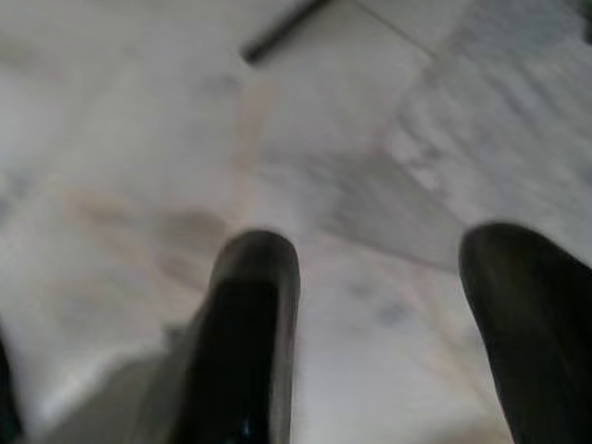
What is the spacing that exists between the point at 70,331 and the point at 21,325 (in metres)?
0.060

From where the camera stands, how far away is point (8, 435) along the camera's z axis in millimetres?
616

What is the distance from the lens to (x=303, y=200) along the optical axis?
25.68 inches

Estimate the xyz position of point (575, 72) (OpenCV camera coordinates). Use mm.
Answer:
(366, -195, 667)

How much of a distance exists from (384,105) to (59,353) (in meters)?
0.506

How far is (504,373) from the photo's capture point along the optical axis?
0.271ft

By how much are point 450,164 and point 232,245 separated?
600 mm

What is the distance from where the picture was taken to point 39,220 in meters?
0.644

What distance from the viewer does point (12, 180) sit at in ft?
2.117

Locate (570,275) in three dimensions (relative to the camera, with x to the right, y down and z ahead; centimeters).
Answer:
(4.0, 0.8, 7.5)

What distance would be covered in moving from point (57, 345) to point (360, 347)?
373 millimetres

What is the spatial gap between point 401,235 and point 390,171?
8.3cm

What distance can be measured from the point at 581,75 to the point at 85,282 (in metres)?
0.684

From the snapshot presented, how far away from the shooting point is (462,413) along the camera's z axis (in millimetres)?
649

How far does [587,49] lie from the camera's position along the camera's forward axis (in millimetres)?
669

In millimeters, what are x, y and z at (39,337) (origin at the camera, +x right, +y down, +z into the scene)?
(-313, 141, 643)

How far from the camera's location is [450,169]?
65.6 centimetres

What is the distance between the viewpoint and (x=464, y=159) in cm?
65.7
